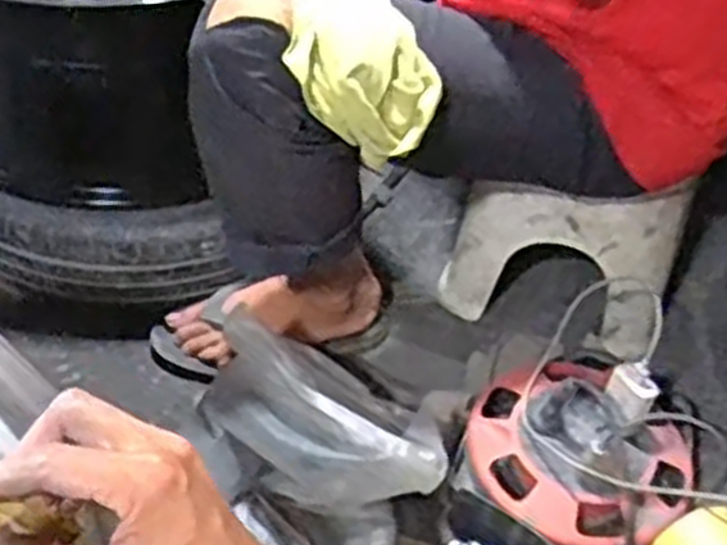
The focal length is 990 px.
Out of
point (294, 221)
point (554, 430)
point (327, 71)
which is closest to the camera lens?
point (327, 71)

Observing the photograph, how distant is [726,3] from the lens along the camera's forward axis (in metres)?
0.858

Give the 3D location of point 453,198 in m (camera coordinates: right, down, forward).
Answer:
(0.110, -0.094, 1.251)

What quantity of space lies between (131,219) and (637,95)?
527 mm

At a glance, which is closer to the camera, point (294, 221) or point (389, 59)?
point (389, 59)

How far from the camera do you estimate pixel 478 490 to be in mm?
927

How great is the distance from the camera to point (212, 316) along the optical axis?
3.564ft

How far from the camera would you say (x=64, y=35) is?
3.099 ft

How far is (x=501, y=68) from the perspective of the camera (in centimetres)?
82.9

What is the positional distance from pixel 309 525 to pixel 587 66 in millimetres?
474

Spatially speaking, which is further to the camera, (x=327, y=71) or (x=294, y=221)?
(x=294, y=221)

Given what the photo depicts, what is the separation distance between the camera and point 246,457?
2.945ft

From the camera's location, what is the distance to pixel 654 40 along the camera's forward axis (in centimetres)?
86.1

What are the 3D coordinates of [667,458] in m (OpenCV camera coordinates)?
(0.277, 0.170, 0.953)

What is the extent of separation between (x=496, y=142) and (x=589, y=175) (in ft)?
0.300

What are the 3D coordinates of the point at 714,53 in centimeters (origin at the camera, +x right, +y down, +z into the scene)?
(30.0, -19.0, 87.5)

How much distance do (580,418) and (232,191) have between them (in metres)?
0.398

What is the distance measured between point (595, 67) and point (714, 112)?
12.1 cm

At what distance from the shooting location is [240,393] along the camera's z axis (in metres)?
0.884

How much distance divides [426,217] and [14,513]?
2.801ft

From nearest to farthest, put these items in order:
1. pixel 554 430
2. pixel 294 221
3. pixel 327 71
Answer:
pixel 327 71
pixel 294 221
pixel 554 430

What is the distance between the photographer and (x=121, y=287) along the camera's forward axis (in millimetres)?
1065
